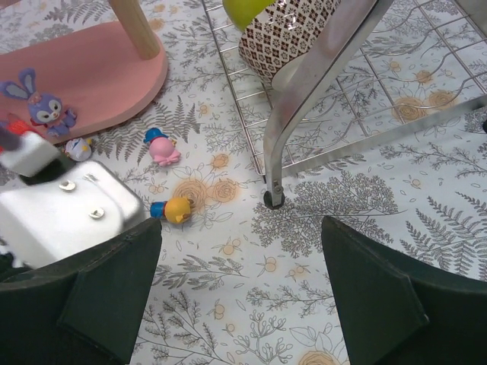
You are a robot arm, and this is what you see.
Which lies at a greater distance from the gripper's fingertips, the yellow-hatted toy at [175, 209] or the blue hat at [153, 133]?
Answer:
the blue hat
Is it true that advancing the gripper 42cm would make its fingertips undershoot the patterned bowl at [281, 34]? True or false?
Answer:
false
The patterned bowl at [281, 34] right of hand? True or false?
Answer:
true
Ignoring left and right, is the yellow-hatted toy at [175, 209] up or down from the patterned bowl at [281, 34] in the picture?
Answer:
down
